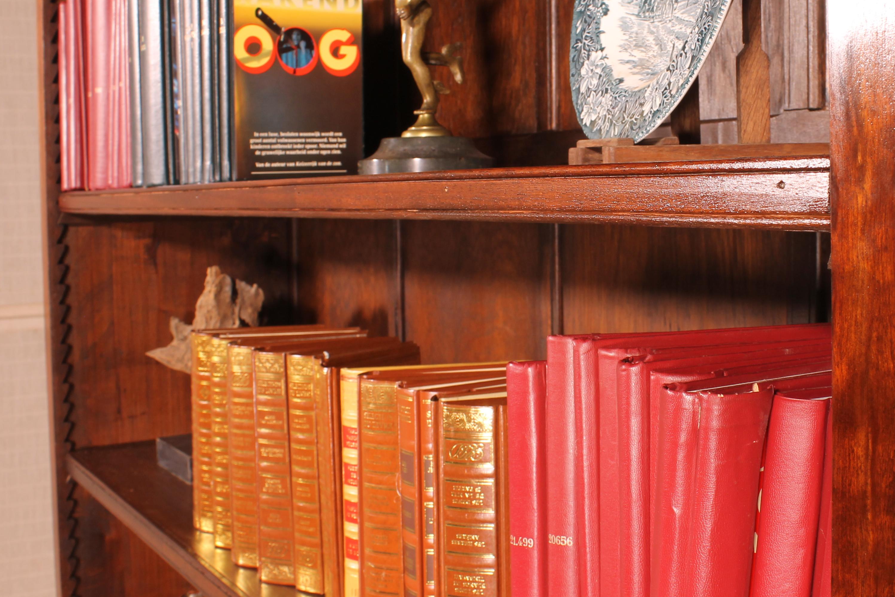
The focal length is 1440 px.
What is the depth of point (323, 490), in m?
1.163
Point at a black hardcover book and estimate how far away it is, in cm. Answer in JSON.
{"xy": [293, 55], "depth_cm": 131.2}
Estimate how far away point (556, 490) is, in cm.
89.5
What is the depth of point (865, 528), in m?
0.689
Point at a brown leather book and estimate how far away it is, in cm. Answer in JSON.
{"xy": [387, 506], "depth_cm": 107.1}
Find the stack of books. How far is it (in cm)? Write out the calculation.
Location: (212, 63)
Opposite edges: (61, 101), (360, 27)
Apparent size = √((360 − 61)² + (101 − 27)²) = 308 px
True size ≈ 28.5 cm
Distance = focal length × true size / apparent size = 1440 × 28.5 / 308 = 133.2 cm
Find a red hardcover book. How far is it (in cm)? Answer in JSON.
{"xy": [122, 78], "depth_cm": 147.7}
